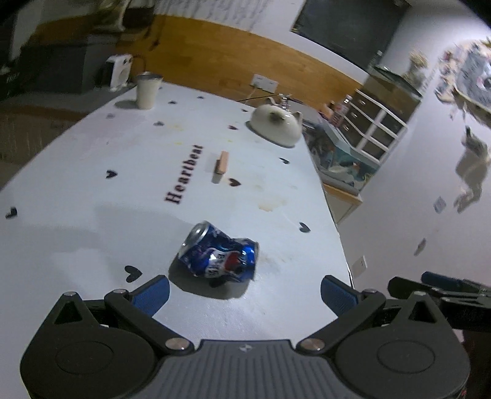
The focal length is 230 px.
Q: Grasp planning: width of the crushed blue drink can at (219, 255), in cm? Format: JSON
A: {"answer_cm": 6.0}
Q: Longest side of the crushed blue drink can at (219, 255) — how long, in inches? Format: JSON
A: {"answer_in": 3.8}
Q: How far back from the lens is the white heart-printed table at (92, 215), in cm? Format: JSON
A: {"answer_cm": 29.6}
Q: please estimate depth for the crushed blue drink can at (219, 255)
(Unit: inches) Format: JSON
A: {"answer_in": 10.9}
